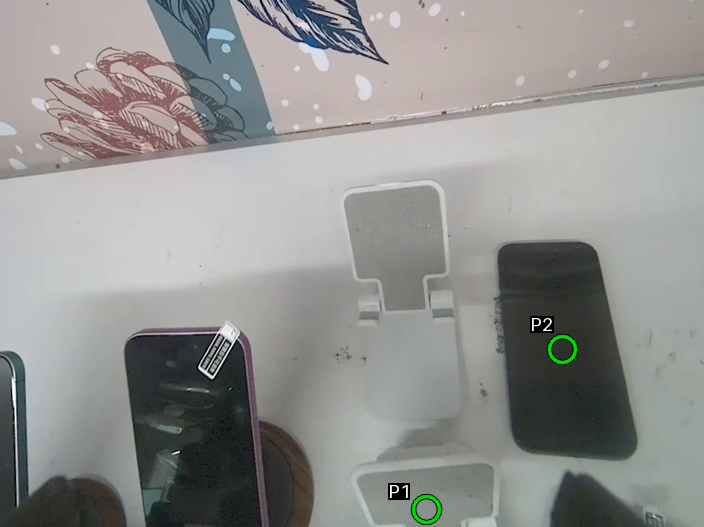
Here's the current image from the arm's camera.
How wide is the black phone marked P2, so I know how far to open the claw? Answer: about 0.074m
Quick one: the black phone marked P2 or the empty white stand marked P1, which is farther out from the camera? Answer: the black phone
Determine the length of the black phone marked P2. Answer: about 0.147m
